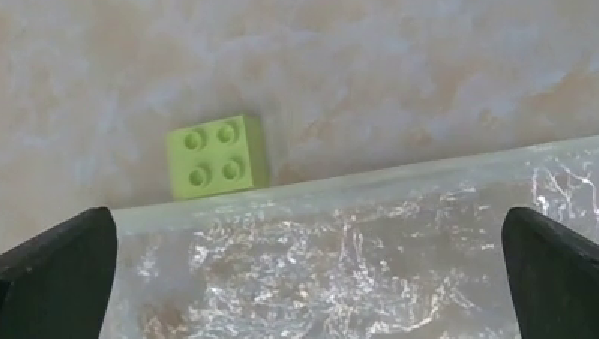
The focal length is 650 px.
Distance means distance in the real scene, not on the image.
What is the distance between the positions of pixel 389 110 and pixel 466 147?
3.7 centimetres

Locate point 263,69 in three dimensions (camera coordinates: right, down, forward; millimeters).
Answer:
(-17, -47, 303)

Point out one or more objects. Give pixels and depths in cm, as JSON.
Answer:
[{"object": "bag", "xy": [365, 335], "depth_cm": 28.2}, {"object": "green block", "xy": [213, 155], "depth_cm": 29.2}]

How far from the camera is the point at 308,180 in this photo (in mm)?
293

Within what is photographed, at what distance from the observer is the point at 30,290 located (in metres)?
0.11

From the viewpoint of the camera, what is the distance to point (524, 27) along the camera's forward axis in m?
0.26

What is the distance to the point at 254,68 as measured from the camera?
0.998 ft

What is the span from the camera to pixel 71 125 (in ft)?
1.11

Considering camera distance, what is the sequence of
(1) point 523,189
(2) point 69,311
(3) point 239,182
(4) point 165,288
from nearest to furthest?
(2) point 69,311, (1) point 523,189, (3) point 239,182, (4) point 165,288

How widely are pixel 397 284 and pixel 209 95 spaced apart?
0.12 meters

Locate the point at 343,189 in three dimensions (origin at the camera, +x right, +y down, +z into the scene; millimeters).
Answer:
(19, 9, 287)

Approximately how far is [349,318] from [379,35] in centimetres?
12.5

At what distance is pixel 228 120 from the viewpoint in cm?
28.9

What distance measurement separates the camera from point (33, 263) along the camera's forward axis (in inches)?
4.32

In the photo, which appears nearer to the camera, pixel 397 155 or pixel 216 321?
pixel 397 155

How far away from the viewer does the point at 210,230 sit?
0.31 m

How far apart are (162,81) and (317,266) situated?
0.12 meters
